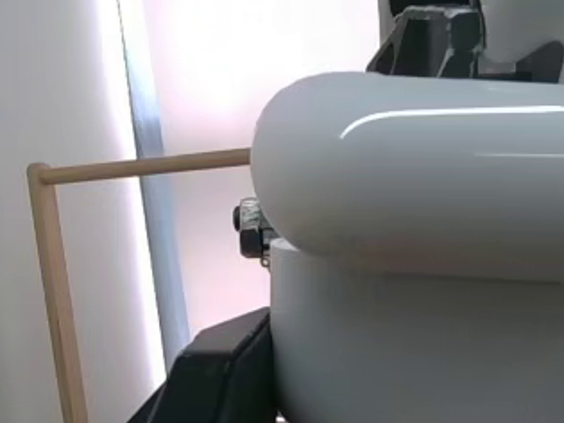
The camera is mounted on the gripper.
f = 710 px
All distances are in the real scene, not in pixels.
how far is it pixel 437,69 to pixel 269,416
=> 0.054 m
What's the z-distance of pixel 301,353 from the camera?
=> 0.089 m
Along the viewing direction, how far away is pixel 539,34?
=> 0.095 m
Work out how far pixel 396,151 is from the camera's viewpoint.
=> 0.072 m
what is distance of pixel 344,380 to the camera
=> 0.087 m
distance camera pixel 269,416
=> 0.093 m
